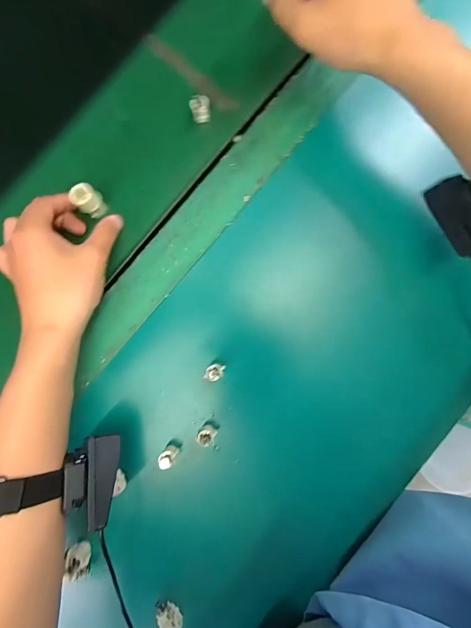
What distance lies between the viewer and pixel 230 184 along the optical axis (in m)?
0.34

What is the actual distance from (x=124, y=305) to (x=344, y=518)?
12.09 inches

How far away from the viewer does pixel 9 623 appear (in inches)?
8.71

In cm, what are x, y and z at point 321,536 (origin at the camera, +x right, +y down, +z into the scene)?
(8.7, 22.3, 34.2)

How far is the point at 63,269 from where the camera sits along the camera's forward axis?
0.940 ft

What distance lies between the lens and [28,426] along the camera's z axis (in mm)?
256

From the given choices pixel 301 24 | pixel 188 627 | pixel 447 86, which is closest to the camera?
pixel 447 86

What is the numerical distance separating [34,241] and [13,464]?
0.561 ft

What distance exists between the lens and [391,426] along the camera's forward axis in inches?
13.74

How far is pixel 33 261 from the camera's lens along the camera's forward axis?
28.0 centimetres

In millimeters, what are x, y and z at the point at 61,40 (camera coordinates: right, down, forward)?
(-220, -347, 437)

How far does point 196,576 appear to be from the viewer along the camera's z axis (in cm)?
34.5

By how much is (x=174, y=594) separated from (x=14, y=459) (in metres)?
0.22

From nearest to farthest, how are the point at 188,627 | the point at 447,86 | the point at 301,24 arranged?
the point at 447,86, the point at 301,24, the point at 188,627

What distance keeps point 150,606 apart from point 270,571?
0.390ft

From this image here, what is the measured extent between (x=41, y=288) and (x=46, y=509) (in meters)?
0.17

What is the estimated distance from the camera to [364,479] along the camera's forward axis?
343 millimetres

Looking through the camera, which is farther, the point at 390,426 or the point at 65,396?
the point at 390,426

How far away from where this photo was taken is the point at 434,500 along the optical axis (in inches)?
11.65

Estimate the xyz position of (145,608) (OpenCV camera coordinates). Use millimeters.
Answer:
(-85, 279, 325)

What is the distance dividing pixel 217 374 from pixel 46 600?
202 millimetres

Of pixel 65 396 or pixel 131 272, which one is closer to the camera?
pixel 65 396

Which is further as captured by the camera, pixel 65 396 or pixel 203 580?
pixel 203 580
